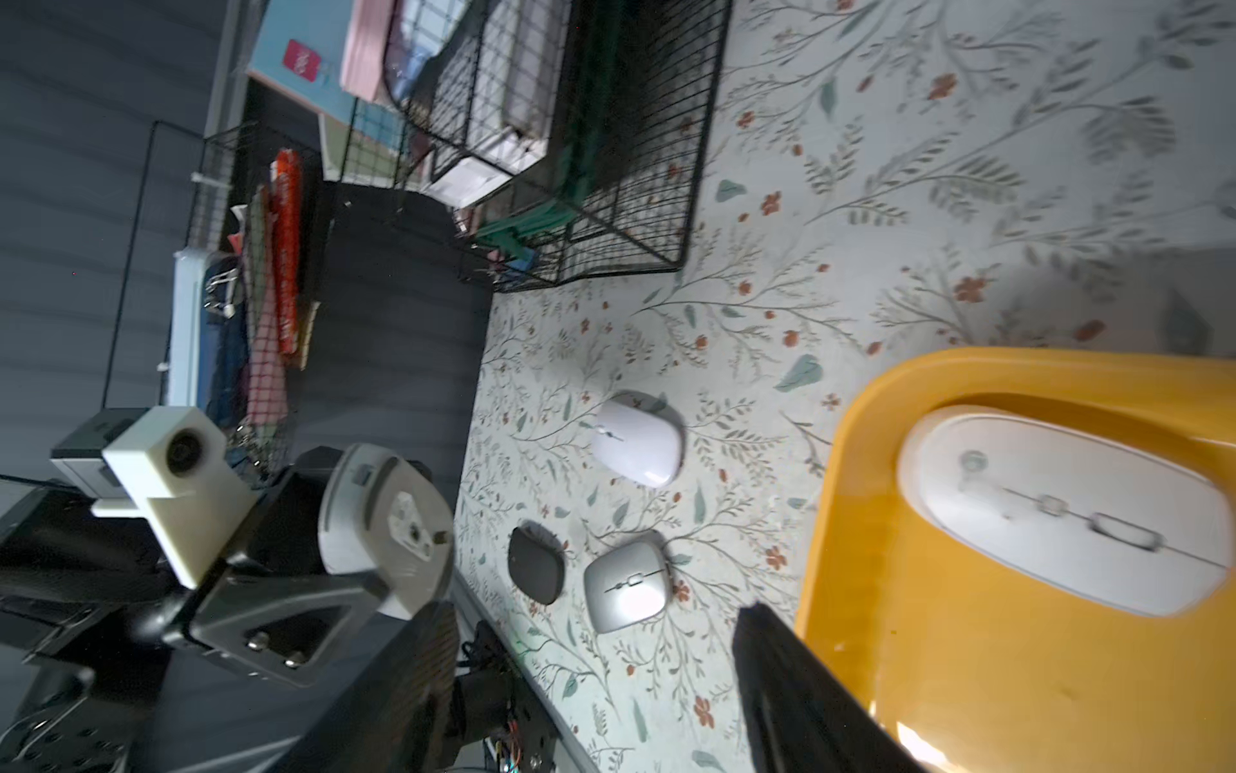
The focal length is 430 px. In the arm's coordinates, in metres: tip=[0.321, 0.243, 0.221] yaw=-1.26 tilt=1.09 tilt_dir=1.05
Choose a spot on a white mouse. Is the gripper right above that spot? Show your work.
White mouse: pixel (1063, 509)
Going straight down, the gripper lands at: (924, 557)
Error right in the image: about 0.056 m
Error up in the image: about 0.023 m
Image right, in the arm's axes = (cos(yaw), sin(yaw)) = (cos(-1.26), sin(-1.26)) = (0.306, -0.952)
Image up, in the arm's axes = (-sin(yaw), cos(yaw)) = (0.952, 0.306)
Move = error right * image right + error up * image up = 0.056 * (0.306, -0.952) + 0.023 * (0.952, 0.306) = (0.039, -0.046) m
Target = tip + move = (0.321, 0.243) + (0.039, -0.046) = (0.360, 0.197) m
Length of the move = sqrt(0.039^2 + (-0.046)^2) = 0.060 m
Lined up (within 0.02 m)? 0.060 >= 0.02, so no
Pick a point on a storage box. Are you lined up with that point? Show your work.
Storage box: pixel (990, 668)
Going straight down, the gripper lands at: (924, 557)
Error right in the image: about 0.018 m
Error up in the image: about -0.042 m
Image right, in the arm's axes = (cos(yaw), sin(yaw)) = (cos(-1.26), sin(-1.26)) = (0.306, -0.952)
Image up, in the arm's axes = (-sin(yaw), cos(yaw)) = (0.952, 0.306)
Move = error right * image right + error up * image up = 0.018 * (0.306, -0.952) + (-0.042) * (0.952, 0.306) = (-0.034, -0.030) m
Target = tip + move = (0.321, 0.243) + (-0.034, -0.030) = (0.287, 0.213) m
Length of the move = sqrt((-0.034)^2 + (-0.030)^2) = 0.045 m
Lined up (within 0.02 m)? 0.045 >= 0.02, so no
